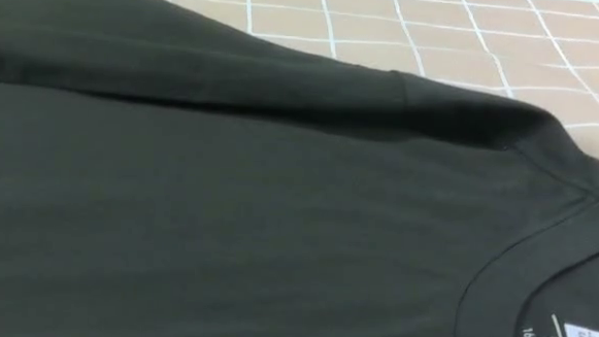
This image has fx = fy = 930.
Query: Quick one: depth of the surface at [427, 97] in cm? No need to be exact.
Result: 47
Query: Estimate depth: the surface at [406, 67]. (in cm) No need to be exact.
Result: 55
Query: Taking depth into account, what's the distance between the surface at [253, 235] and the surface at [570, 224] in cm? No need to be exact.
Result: 14
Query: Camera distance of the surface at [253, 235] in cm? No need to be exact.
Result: 38
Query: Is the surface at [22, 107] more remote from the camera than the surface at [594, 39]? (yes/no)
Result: no
